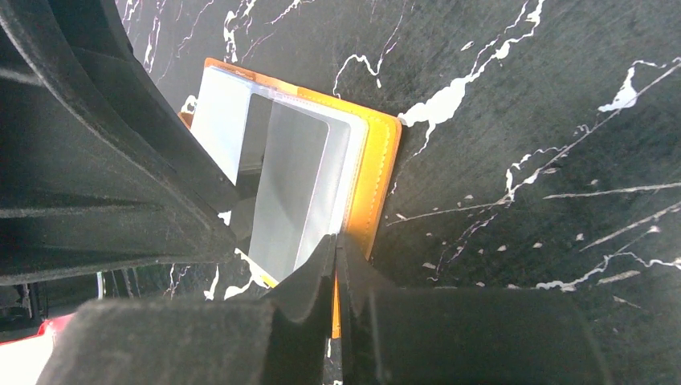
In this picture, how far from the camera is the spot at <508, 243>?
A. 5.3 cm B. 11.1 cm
B. 11.1 cm
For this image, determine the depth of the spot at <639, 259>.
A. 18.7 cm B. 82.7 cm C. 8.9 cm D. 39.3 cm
C. 8.9 cm
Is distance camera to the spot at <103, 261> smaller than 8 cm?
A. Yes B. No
B. No
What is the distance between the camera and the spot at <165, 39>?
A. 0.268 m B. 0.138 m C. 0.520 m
A. 0.268 m
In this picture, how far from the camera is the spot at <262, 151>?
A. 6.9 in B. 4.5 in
A. 6.9 in
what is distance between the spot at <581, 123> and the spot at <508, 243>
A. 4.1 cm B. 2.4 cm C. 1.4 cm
A. 4.1 cm
